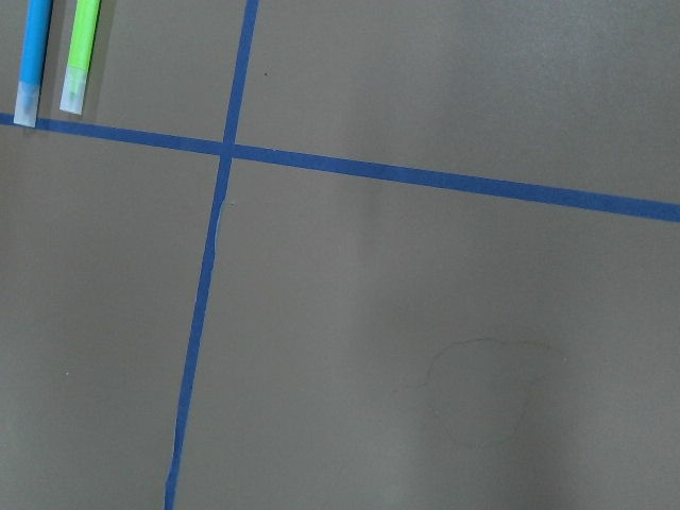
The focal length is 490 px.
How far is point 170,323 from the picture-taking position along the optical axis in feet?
1.238

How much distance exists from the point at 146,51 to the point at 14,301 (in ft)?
0.797

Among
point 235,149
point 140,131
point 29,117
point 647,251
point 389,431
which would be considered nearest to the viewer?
point 647,251

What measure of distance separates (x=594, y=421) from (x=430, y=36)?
259 millimetres

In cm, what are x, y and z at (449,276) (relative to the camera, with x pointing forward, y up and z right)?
(31.5, -1.5, 7.0)

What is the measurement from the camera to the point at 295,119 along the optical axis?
346 mm

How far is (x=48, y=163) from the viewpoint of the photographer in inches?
16.30

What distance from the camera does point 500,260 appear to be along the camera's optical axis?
30.5 cm

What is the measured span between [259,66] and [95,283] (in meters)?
0.218

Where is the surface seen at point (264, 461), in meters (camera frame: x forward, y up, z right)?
(0.354, -0.150, -0.055)

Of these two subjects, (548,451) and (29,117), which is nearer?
(548,451)

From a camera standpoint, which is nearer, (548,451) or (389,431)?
(548,451)

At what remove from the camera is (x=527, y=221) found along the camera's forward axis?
0.301 meters

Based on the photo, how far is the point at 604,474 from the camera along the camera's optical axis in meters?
0.288

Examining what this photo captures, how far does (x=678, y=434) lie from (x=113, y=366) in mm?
392

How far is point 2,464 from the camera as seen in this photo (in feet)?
1.409

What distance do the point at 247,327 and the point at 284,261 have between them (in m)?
0.056

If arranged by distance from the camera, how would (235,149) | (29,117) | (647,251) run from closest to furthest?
(647,251) < (235,149) < (29,117)

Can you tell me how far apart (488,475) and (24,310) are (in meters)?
0.393

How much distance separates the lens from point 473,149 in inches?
12.21

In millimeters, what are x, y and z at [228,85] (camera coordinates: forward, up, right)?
(362, 124, -82)

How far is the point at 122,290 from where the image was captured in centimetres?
39.1

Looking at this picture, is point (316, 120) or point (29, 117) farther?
point (29, 117)
